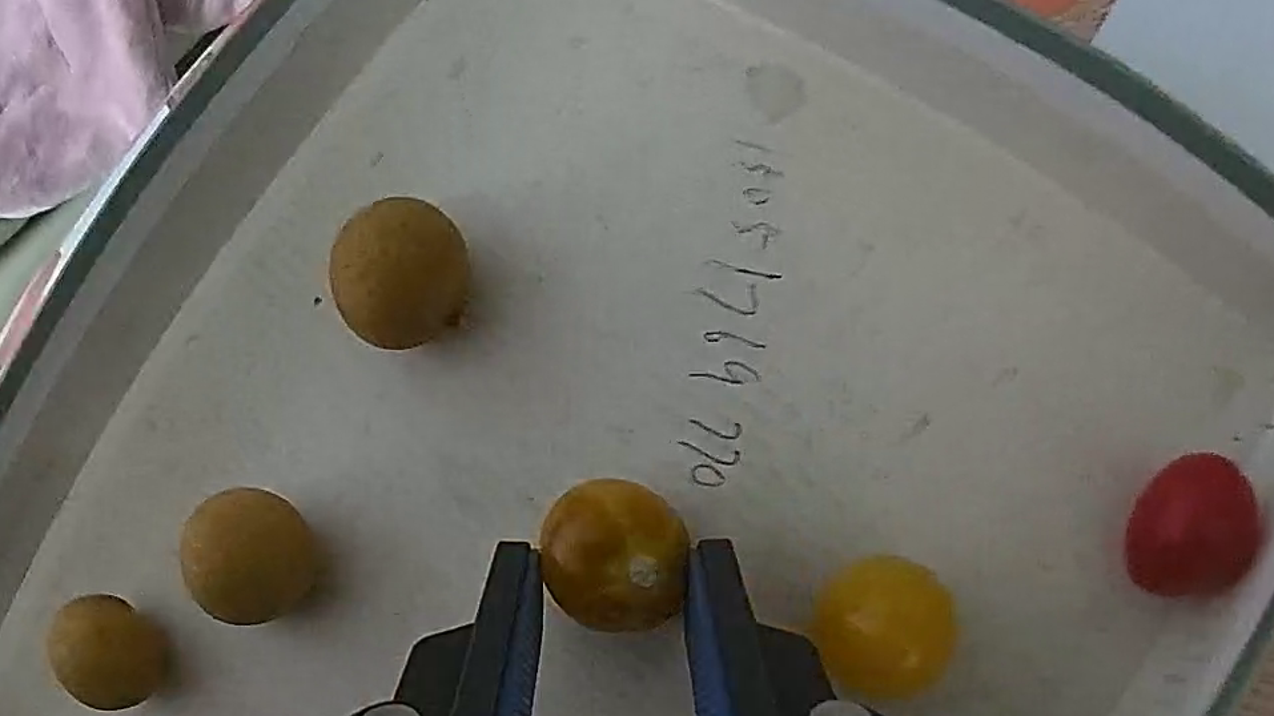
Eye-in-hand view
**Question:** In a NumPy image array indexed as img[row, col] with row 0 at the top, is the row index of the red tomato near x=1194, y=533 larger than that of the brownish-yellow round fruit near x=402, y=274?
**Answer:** Yes.

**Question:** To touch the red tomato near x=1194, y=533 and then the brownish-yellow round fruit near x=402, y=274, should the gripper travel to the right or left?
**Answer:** Left.

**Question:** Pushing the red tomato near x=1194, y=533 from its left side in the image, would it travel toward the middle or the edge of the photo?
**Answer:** The edge.

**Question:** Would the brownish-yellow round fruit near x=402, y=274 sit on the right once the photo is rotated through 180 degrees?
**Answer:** Yes.

